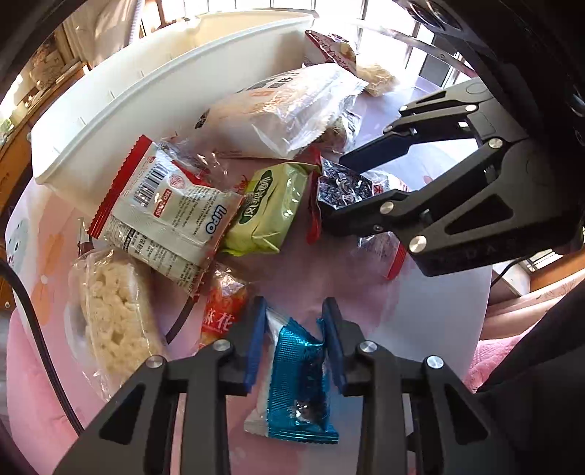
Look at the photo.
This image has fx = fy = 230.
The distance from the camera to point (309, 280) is 5 inches.
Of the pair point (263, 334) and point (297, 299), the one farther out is point (297, 299).
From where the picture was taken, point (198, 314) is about 5 inches away.
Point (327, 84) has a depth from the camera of 5 inches.
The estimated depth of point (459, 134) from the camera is 3 inches.
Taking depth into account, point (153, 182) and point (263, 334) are 4 inches apart.
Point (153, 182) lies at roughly 4 inches from the camera.
